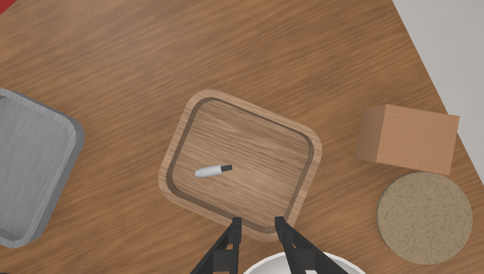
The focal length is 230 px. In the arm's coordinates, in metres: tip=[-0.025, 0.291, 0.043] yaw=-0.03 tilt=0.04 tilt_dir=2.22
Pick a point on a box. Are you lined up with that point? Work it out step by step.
Box: at (407, 138)
Spot straight below the gripper: (255, 195)
Gap right in the image ≈ 0.129 m
Gap up in the image ≈ 0.056 m
Image right, in the arm's axes = (cos(yaw), sin(yaw)) = (cos(-0.03), sin(-0.03)) = (1.000, -0.030)
Image up, in the arm's axes = (-sin(yaw), cos(yaw)) = (0.030, 1.000)
Move = gap right * image right + gap up * image up = 0.129 * (1.000, -0.030) + 0.056 * (0.030, 1.000) = (0.131, 0.052) m
Goal = tip + move = (-0.025, 0.291) + (0.131, 0.052) = (0.106, 0.343) m
Distance to move = sqrt(0.131^2 + 0.052^2) = 0.141 m
Lined up (within 0.02 m)? 0.141 >= 0.02, so no
